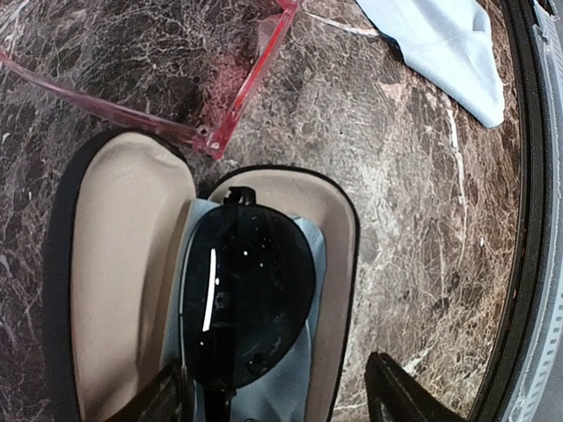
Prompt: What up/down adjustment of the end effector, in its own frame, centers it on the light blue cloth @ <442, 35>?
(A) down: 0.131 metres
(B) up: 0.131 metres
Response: (B)

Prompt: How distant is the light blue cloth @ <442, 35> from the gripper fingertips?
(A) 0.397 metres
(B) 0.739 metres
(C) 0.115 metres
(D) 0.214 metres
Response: (D)

